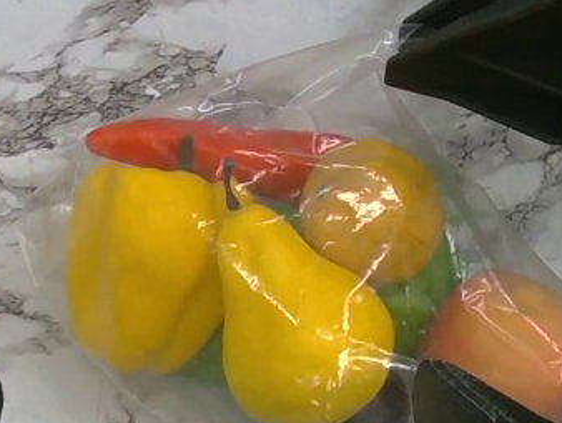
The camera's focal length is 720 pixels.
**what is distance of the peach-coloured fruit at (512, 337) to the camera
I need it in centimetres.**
29.5

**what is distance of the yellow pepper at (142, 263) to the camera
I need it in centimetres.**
28.2

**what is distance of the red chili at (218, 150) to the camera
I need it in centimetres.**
31.0

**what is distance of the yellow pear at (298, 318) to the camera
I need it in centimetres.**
26.7

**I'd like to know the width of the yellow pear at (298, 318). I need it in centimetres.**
7.3

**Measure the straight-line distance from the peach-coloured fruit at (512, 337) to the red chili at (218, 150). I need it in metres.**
0.145

